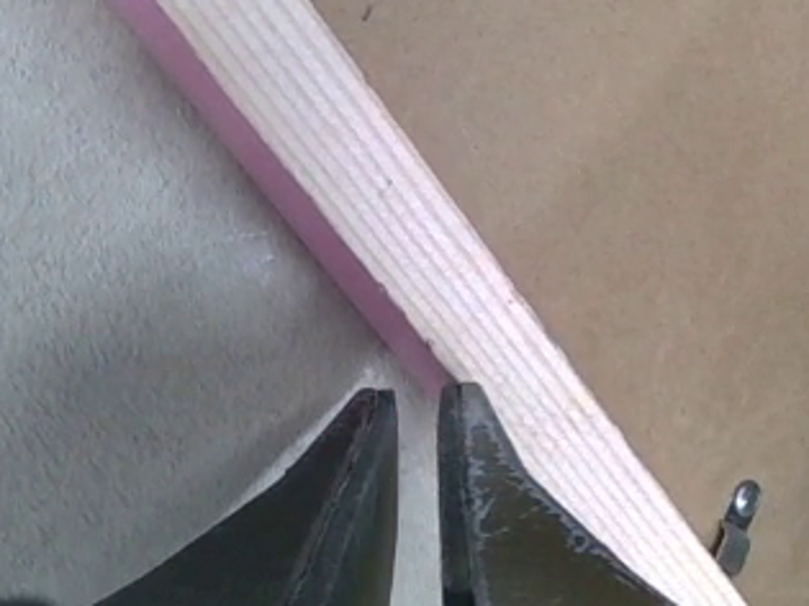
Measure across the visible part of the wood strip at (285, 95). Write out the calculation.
Real size ≈ 1.9 cm
Endpoints: (228, 143), (343, 48)
Size in pixels = √((343 - 228)² + (143 - 48)²) = 149 px
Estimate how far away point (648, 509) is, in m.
0.174
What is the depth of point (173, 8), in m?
0.131
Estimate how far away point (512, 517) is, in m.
0.095
